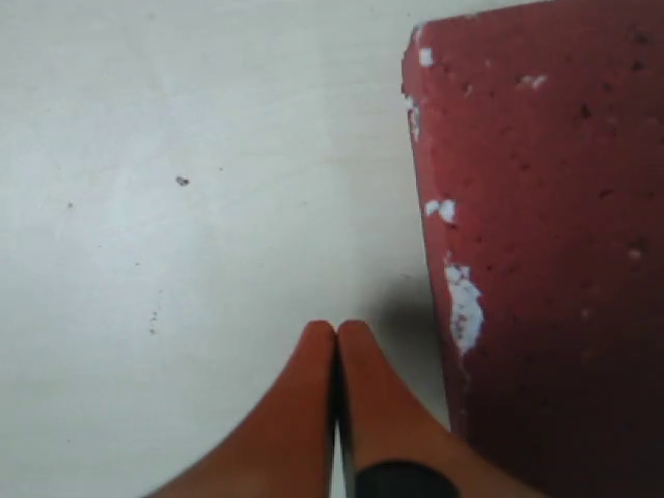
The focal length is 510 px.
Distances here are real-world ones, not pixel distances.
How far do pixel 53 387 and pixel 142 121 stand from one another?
86 mm

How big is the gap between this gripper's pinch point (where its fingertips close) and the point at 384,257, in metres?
0.04

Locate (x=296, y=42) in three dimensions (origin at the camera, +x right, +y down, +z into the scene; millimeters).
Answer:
(-9, -50, 139)

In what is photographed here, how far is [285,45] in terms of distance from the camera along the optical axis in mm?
139

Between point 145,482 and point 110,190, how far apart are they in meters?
0.09

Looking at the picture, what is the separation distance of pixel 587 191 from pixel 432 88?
0.03m

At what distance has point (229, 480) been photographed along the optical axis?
61 mm

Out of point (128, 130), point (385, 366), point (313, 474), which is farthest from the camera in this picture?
point (128, 130)

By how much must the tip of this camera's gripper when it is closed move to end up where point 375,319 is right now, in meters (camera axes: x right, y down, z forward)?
(0.011, -0.005, 0.030)

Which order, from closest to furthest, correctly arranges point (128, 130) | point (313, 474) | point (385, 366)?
1. point (313, 474)
2. point (385, 366)
3. point (128, 130)

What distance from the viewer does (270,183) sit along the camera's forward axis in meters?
0.14

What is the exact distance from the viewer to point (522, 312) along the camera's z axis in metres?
0.10

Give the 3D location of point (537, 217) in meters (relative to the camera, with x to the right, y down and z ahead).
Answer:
(0.038, -0.002, 0.093)

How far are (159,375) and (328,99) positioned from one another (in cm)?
9.6

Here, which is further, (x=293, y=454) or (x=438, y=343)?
(x=438, y=343)

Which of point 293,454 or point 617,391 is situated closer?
point 293,454

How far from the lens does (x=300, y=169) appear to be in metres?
0.14

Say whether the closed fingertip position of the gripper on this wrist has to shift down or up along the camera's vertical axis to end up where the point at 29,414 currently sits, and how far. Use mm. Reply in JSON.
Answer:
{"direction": "down", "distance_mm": 27}

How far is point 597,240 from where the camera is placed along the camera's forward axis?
9.3 centimetres

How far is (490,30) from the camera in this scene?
0.295 feet

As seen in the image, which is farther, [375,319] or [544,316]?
[375,319]

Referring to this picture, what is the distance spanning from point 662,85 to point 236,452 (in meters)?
0.09

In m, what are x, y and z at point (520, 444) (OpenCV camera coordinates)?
(0.037, 0.042, 0.099)

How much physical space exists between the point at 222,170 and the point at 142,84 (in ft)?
0.10

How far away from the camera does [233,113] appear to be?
0.14 m

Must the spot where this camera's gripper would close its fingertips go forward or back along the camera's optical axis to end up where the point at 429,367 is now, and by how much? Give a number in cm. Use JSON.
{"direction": "forward", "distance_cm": 3.1}

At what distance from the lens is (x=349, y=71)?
139 millimetres
